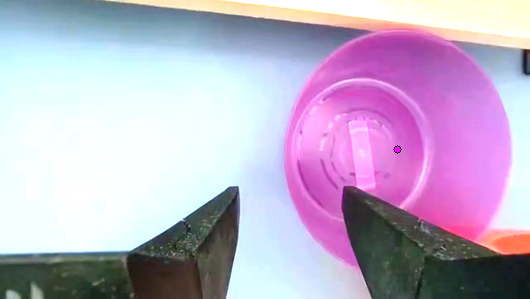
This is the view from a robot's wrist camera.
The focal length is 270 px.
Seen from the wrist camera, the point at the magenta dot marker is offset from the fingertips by 7.7 centimetres to the right.
